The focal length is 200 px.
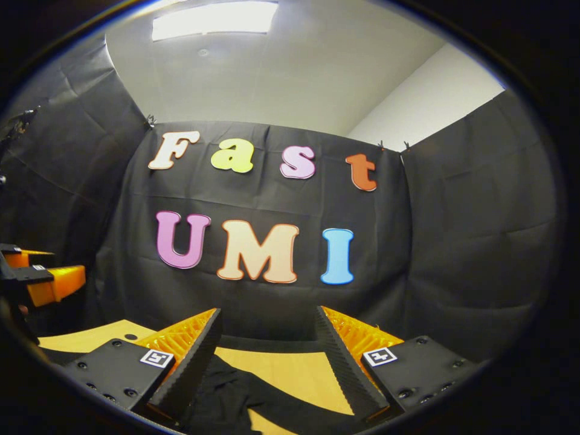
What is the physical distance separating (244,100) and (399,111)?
5.679 feet

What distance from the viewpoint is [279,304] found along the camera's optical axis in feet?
2.575

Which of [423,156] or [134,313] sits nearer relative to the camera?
[134,313]

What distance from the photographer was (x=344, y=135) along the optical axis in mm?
2538

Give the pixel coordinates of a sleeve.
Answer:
(299, 402)

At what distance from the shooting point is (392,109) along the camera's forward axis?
1565 mm

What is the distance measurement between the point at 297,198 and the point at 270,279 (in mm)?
449

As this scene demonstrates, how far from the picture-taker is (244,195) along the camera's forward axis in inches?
36.50

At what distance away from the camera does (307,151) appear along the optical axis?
108.4 centimetres

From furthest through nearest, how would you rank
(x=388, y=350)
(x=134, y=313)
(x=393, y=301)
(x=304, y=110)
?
(x=304, y=110), (x=393, y=301), (x=134, y=313), (x=388, y=350)

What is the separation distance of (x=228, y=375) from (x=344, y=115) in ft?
9.193

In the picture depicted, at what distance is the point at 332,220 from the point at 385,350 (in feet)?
2.962

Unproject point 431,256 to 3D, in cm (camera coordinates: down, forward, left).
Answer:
(19.5, 80.7, -72.7)

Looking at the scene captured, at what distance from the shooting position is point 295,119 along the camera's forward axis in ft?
7.713

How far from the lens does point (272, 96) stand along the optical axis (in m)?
1.945

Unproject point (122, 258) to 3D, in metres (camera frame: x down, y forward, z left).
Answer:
(0.211, 0.701, 0.817)

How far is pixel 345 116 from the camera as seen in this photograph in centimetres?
217.2

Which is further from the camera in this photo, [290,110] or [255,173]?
[290,110]
